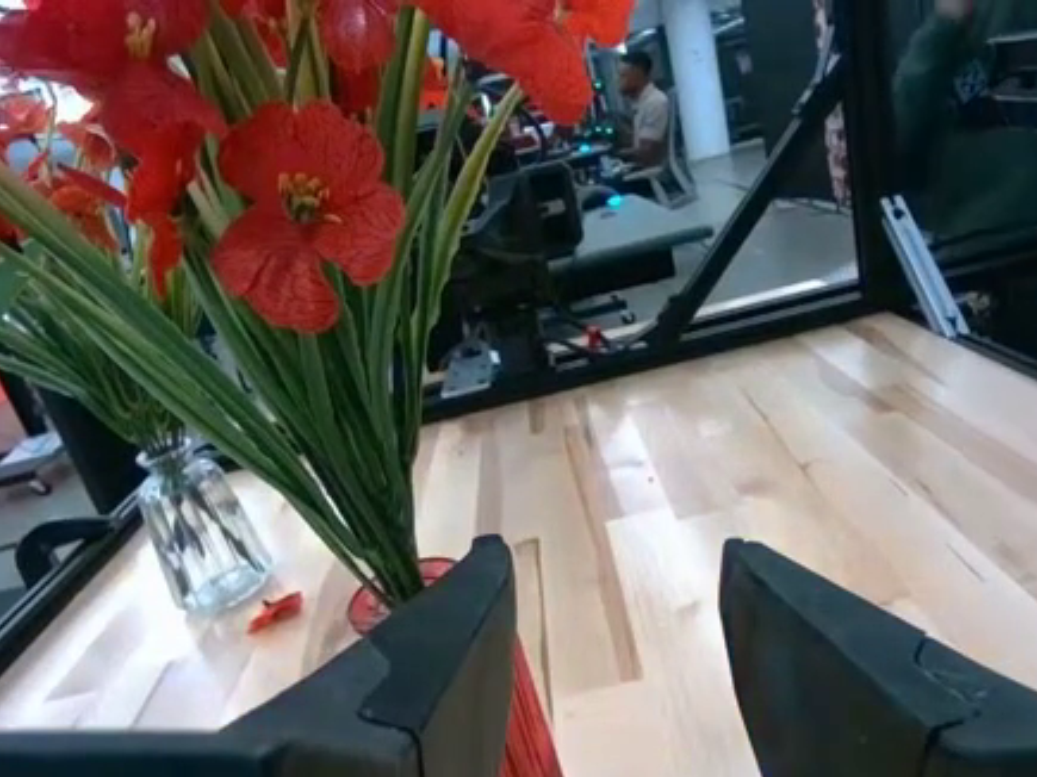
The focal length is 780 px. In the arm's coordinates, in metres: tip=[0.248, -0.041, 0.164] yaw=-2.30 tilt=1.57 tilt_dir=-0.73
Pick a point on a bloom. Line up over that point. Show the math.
Bloom: pixel (301, 158)
Where the gripper would land: below the image
Error right in the image: about -0.038 m
Error up in the image: about 0.036 m
Image right, in the arm's axes = (cos(yaw), sin(yaw)) = (cos(-2.30), sin(-2.30)) = (-0.666, -0.746)
Image up, in the arm's axes = (-sin(yaw), cos(yaw)) = (0.746, -0.666)
Move = error right * image right + error up * image up = -0.038 * (-0.666, -0.746) + 0.036 * (0.746, -0.666) = (0.052, 0.004) m
Goal = tip + move = (0.248, -0.041) + (0.052, 0.004) = (0.300, -0.037) m
Length of the move = sqrt(0.052^2 + 0.004^2) = 0.052 m
Lined up before the move (within 0.02 m)? 0.052 >= 0.02, so no
